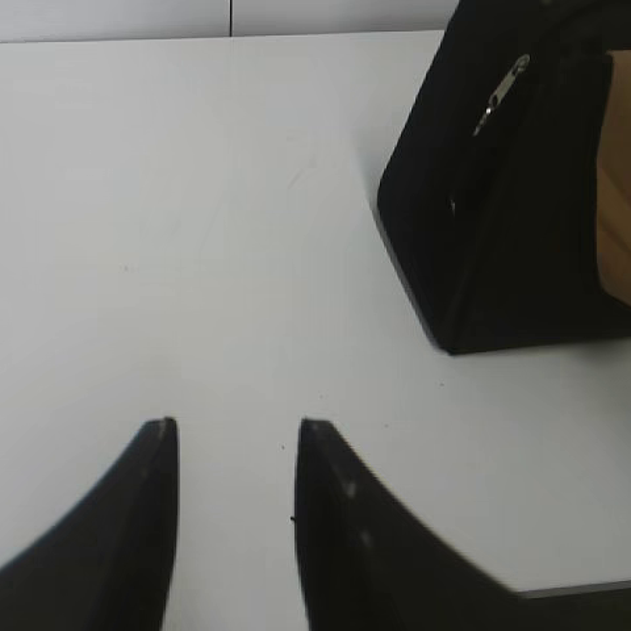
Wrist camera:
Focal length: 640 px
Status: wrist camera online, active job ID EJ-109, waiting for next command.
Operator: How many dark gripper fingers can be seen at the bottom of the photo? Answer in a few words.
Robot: Two fingers
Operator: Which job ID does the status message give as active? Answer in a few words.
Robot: EJ-109
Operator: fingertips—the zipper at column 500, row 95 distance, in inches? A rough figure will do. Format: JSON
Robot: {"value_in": 11}
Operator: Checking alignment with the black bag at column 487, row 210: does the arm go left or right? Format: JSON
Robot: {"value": "right"}
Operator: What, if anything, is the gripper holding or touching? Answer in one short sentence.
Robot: The gripper is not holding or touching anything.
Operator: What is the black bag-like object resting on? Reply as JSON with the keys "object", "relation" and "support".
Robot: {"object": "black bag", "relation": "on", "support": "white tabletop"}
